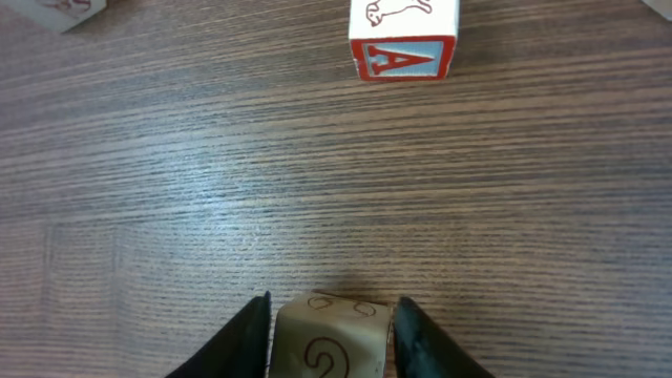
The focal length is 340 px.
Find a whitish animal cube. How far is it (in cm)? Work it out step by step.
Pixel: (332, 329)
Opposite edges: (275, 333), (386, 347)
Span in pixels = sqrt((386 - 275)^2 + (347 - 333)^2) = 112 px
Actual span ≈ 2.8 cm
Depth = focal length * actual span / span in pixels = 340 * 2.8 / 112 = 8.5 cm
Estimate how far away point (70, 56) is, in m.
0.15
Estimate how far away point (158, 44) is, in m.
0.14
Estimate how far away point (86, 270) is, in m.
0.14
